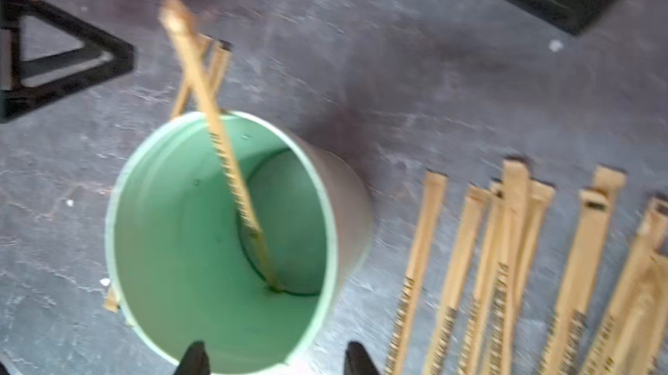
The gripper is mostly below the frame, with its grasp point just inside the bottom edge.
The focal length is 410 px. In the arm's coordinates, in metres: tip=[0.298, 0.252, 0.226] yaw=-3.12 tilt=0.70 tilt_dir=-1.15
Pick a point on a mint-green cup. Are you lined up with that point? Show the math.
Mint-green cup: pixel (188, 282)
Spot straight below the gripper: (333, 312)
Gap right in the picture ~ -0.091 m
Gap up in the picture ~ -0.001 m
Picture right, in the arm's axes = (cos(yaw), sin(yaw)) = (cos(-3.12), sin(-3.12)) = (-1.000, -0.022)
Picture up, in the arm's axes = (-sin(yaw), cos(yaw)) = (0.022, -1.000)
Move = gap right * picture right + gap up * picture up = -0.091 * (-1.000, -0.022) + (-0.001) * (0.022, -1.000) = (0.091, 0.003) m
Goal = tip + move = (0.298, 0.252) + (0.091, 0.003) = (0.389, 0.255) m
Length of the move = sqrt(0.091**2 + 0.003**2) = 0.091 m
Lined up (within 0.02 m)? 0.091 >= 0.02, so no
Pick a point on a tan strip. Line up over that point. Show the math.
Tan strip: pixel (433, 179)
Spot straight below the gripper: (333, 312)
Gap right in the picture ~ 0.043 m
Gap up in the picture ~ 0.057 m
Picture right, in the arm's axes = (cos(yaw), sin(yaw)) = (cos(-3.12), sin(-3.12)) = (-1.000, -0.022)
Picture up, in the arm's axes = (-sin(yaw), cos(yaw)) = (0.022, -1.000)
Move = gap right * picture right + gap up * picture up = 0.043 * (-1.000, -0.022) + 0.057 * (0.022, -1.000) = (-0.042, -0.058) m
Goal = tip + move = (0.298, 0.252) + (-0.042, -0.058) = (0.256, 0.194) m
Length of the move = sqrt((-0.042)**2 + (-0.058)**2) = 0.072 m
Lined up before moving (within 0.02 m)? 0.072 >= 0.02, so no
